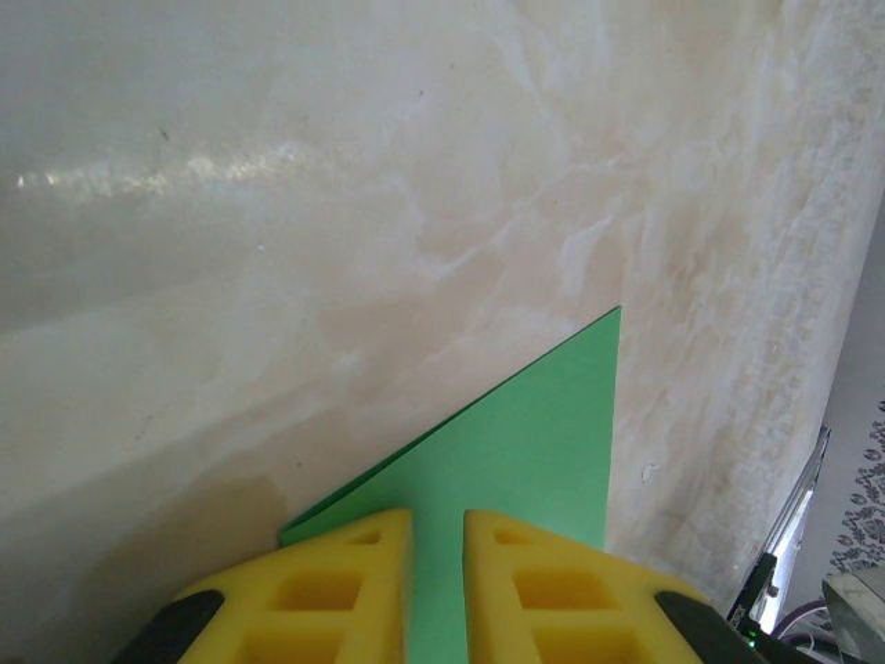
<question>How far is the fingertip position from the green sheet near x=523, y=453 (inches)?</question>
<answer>~1.3 inches</answer>
